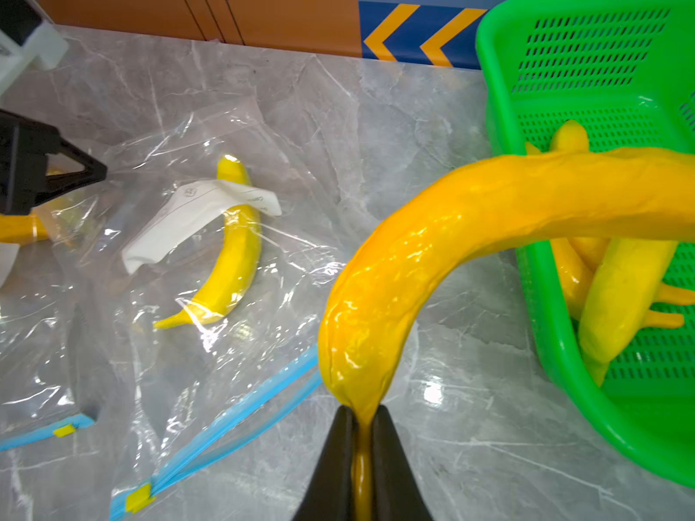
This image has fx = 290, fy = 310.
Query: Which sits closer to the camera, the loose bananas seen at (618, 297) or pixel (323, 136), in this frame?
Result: The loose bananas seen at (618, 297).
